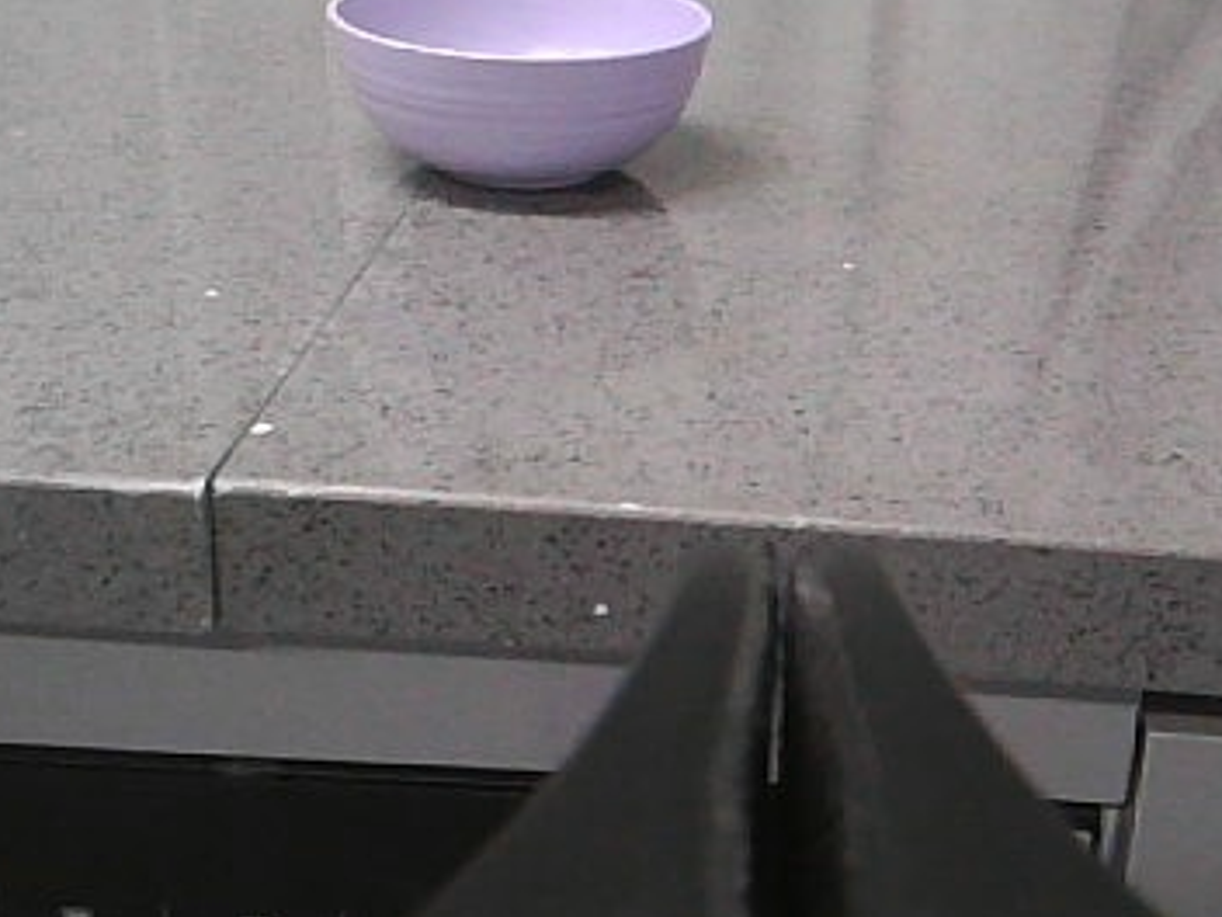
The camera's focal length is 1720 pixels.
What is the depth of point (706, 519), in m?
0.399
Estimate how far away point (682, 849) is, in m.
0.079
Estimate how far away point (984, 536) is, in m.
0.399
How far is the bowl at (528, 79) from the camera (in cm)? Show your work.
True span ≈ 11.5 cm
Edge pixels: (352, 79), (696, 79)
Apparent span = 696 - 352 = 344 px
Distance = focal length × true span / apparent span = 1720 × 11.5 / 344 = 57.5 cm
